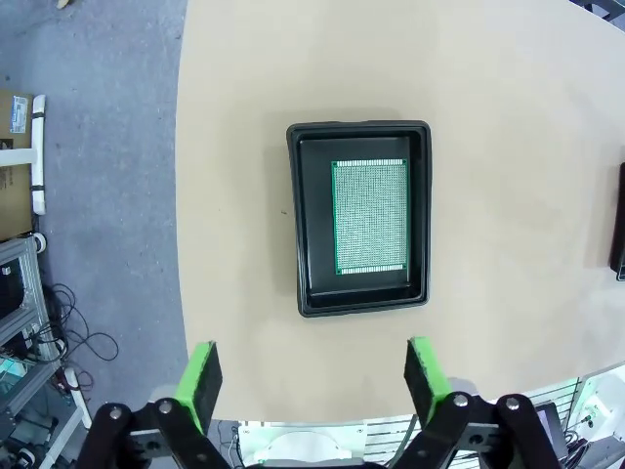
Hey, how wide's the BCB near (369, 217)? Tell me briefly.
The breadth of the BCB near (369, 217) is about 7.9 cm.
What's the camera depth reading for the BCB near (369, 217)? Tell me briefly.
In this image, the depth of the BCB near (369, 217) is roughly 36.1 cm.
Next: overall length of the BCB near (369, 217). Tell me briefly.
The physical length of the BCB near (369, 217) comes to roughly 11.9 cm.
